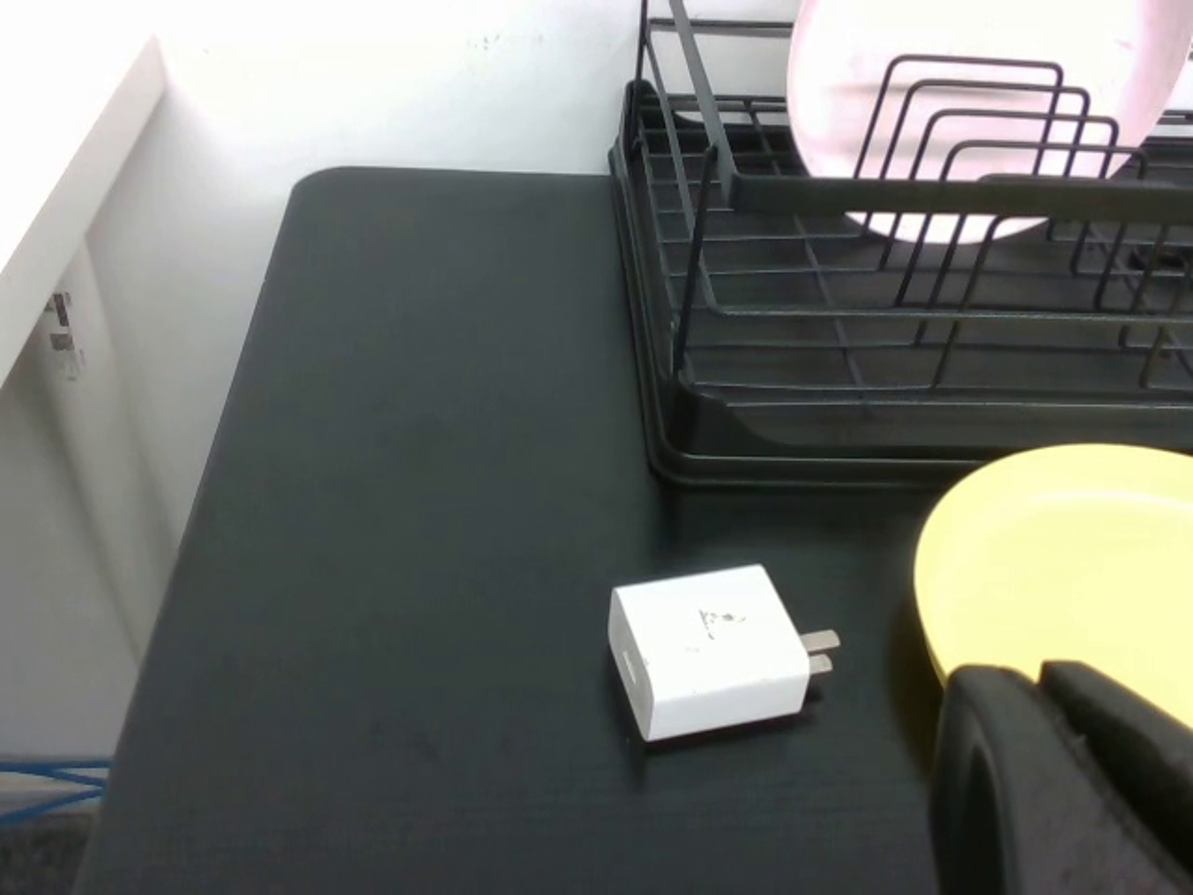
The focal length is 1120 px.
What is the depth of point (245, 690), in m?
0.385
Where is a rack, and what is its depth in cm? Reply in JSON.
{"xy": [817, 349], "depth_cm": 54.2}
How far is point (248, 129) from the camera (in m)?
0.755
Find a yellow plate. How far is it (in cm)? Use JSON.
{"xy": [1057, 554], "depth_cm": 44.7}
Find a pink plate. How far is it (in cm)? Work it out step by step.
Position in the image: (1115, 47)
Edge pixels: (787, 90), (1171, 90)
Size in pixels = 1171 - 787 = 384 px
True size ≈ 18.4 cm
Depth = focal length * true size / size in pixels = 1120 * 18.4 / 384 = 53.7 cm
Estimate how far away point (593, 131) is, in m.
0.759
